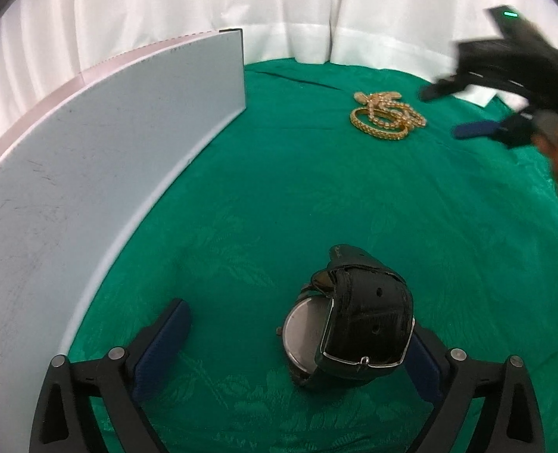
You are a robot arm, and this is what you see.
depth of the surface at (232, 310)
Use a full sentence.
Along the camera's viewing axis, the surface at (232, 310) is 4.2 in out.
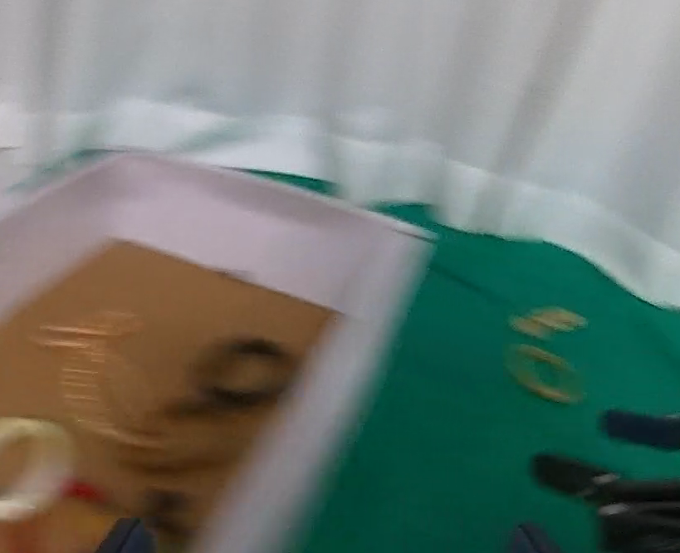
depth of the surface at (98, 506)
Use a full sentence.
Along the camera's viewing axis, the surface at (98, 506) is 9.9 in out.
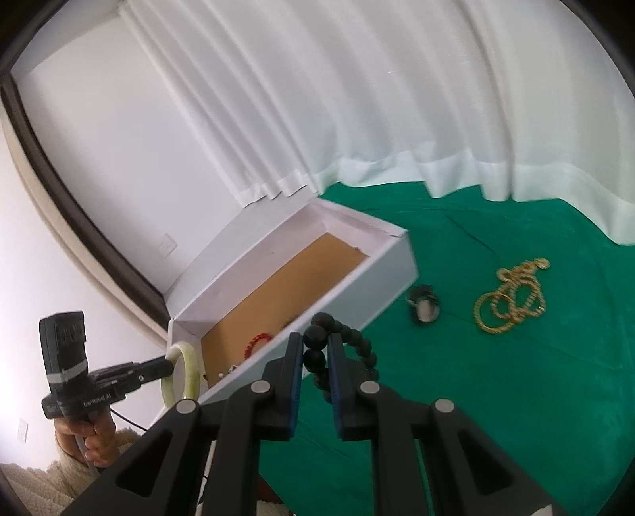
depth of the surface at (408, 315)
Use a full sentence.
Along the camera's viewing axis, the surface at (408, 315) is 13.8 in out.
